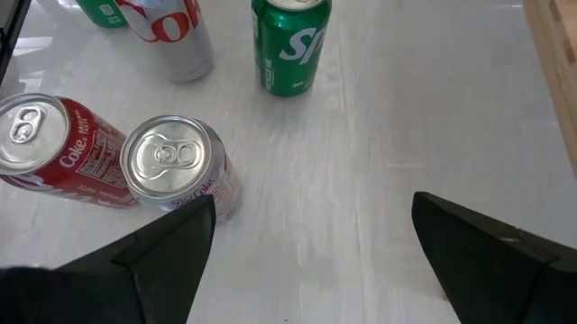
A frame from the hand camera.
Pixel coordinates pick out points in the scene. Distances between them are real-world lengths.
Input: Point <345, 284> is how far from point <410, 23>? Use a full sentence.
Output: The actual distance between point <410, 23> and point <345, 284> is close to 0.324 meters.
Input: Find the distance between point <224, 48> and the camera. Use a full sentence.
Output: The depth at point <224, 48> is 0.347 meters.
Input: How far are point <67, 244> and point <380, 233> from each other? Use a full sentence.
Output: distance from point <67, 244> to point <380, 233> is roughly 0.297 meters
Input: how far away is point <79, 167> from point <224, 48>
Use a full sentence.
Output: The direct distance between point <224, 48> and point <79, 167> works out to 0.220 meters.
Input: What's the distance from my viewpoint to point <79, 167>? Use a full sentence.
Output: The camera is separated from point <79, 167> by 0.187 meters.
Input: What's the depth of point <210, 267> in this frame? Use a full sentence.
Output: From where the picture was taken, point <210, 267> is about 0.268 meters away.
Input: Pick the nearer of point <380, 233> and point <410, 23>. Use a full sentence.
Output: Of point <380, 233> and point <410, 23>, the camera is closer to point <380, 233>.
